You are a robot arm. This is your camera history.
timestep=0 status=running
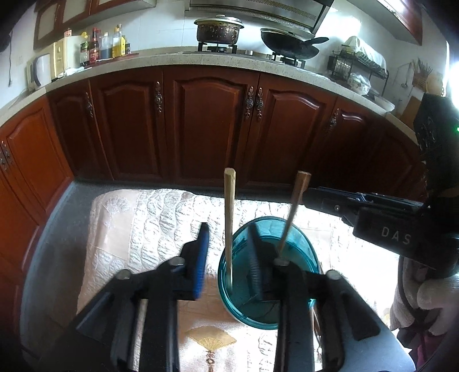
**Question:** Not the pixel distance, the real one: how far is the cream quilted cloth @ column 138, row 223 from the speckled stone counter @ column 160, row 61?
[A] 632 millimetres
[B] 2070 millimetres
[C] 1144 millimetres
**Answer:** [A]

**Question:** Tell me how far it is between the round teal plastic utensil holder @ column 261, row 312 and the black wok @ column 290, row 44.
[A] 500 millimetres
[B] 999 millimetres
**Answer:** [B]

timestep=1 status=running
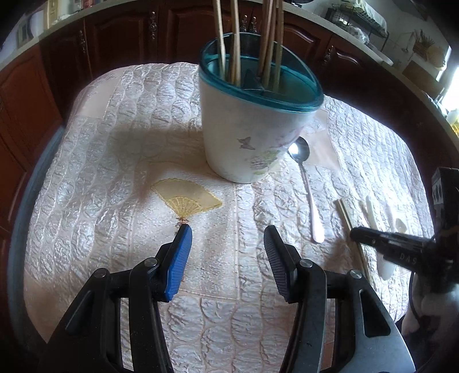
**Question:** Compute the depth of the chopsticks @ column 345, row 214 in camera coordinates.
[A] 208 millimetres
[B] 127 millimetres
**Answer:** [A]

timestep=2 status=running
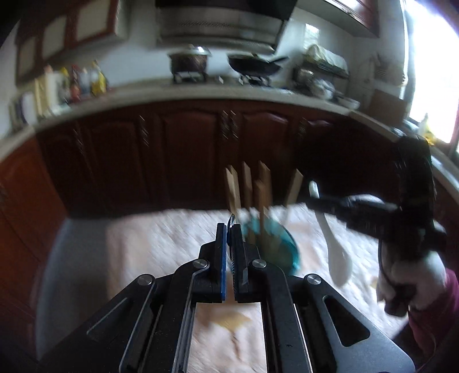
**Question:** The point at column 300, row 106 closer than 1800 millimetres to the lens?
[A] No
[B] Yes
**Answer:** [B]

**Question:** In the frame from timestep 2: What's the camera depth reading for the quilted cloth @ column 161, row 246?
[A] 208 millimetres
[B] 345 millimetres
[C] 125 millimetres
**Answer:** [B]

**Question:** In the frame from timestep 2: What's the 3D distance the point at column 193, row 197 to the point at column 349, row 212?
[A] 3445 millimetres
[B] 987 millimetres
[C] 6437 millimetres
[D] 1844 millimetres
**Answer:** [B]

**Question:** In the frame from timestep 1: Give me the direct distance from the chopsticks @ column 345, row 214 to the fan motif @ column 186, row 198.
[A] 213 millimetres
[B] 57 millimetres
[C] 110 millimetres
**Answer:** [A]

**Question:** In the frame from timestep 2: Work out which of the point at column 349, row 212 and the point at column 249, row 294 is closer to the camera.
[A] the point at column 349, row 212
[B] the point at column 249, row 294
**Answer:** [B]

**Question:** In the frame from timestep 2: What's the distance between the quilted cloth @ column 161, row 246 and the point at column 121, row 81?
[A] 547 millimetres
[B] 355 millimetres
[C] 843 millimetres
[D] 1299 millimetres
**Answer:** [D]

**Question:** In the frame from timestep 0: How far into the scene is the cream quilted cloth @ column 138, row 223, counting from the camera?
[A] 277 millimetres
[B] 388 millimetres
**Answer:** [A]

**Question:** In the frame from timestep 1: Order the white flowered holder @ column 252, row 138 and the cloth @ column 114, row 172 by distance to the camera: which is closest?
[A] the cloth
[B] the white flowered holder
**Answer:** [B]

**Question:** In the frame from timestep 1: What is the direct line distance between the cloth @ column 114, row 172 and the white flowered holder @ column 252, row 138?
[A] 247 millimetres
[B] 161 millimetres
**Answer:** [B]

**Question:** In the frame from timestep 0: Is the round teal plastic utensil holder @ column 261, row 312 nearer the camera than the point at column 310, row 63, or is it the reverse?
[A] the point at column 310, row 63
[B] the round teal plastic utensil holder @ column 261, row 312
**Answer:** [B]

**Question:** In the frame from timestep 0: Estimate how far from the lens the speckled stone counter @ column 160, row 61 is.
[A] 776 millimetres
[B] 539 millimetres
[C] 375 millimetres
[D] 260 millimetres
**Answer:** [B]

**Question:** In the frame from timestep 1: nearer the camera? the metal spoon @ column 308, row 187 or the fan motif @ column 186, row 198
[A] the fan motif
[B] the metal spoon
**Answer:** [A]

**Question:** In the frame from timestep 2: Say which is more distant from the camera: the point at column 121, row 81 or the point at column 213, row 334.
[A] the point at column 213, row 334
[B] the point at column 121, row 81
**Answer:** [B]

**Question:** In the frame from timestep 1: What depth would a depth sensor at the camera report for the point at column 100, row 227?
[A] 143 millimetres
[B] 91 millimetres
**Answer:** [A]

